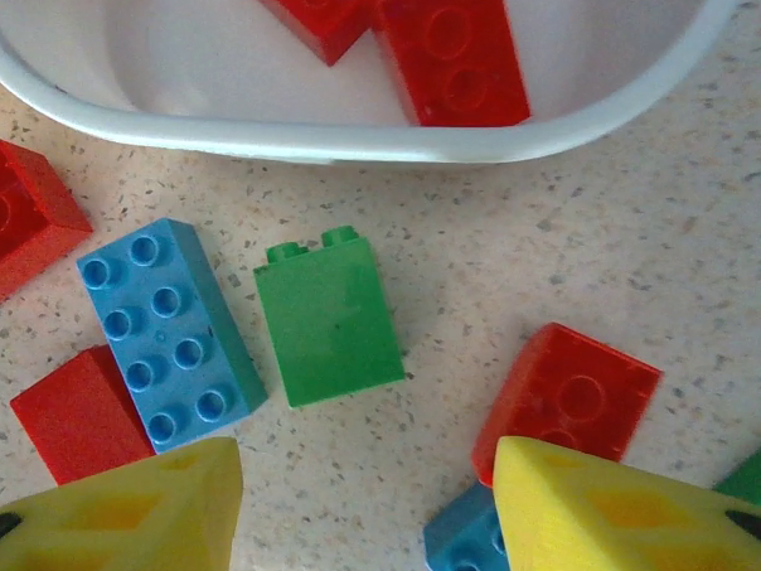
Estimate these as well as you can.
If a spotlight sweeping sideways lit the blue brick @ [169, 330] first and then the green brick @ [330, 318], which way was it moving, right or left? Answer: right
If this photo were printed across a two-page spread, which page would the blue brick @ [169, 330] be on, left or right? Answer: left
